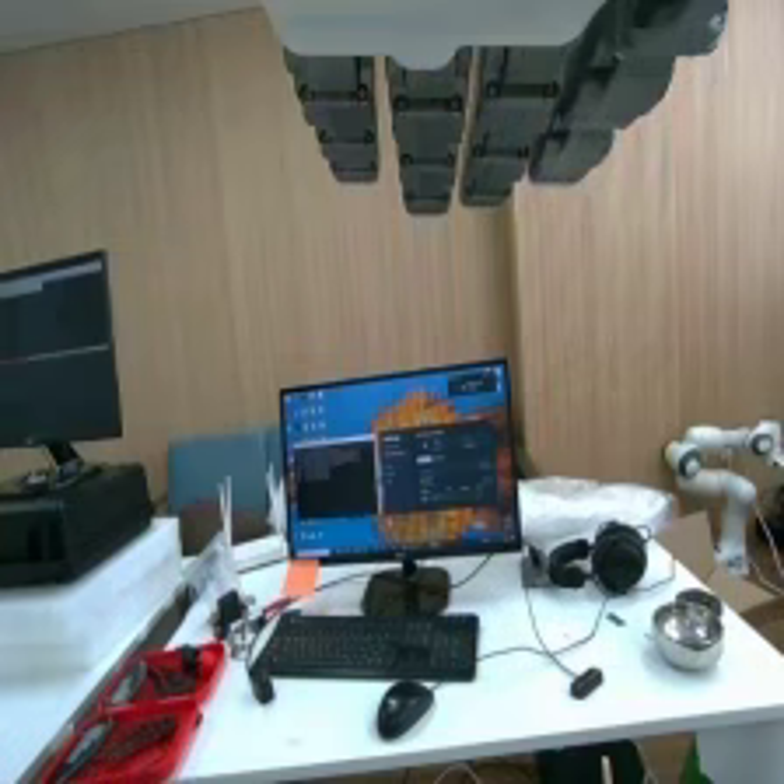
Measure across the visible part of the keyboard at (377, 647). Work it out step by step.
Actual size ≈ 43.3 cm
Endpoints: (268, 645), (474, 649)
Size in the image = sqrt((474 - 268)^2 + (649 - 645)^2) = 206 px
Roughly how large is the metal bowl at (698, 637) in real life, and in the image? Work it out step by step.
Actual size ≈ 10.8 cm
Endpoints: (656, 637), (722, 637)
Size in the image = 722 - 656 = 66 px
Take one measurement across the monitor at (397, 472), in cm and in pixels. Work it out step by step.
Actual size ≈ 52.7 cm
Endpoints: (288, 480), (511, 464)
Size in the image = sqrt((511 - 288)^2 + (480 - 464)^2) = 224 px
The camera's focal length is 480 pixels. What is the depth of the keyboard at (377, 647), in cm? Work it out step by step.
Depth = focal length * actual size / size in the image = 480 * 43.3 / 206 = 100.9 cm
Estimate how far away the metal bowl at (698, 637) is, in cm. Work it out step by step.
Depth = focal length * actual size / size in the image = 480 * 10.8 / 66 = 78.5 cm
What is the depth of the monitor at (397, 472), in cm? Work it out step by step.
Depth = focal length * actual size / size in the image = 480 * 52.7 / 224 = 112.9 cm
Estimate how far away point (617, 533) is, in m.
1.043
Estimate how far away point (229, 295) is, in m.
2.826
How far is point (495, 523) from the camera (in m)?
1.075
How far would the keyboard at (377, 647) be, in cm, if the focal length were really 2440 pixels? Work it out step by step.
Depth = focal length * actual size / size in the image = 2440 * 43.3 / 206 = 512.9 cm
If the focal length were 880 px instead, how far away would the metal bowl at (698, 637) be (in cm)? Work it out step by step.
Depth = focal length * actual size / size in the image = 880 * 10.8 / 66 = 144.0 cm
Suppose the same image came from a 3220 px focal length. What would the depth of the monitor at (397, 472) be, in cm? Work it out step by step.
Depth = focal length * actual size / size in the image = 3220 * 52.7 / 224 = 757.6 cm
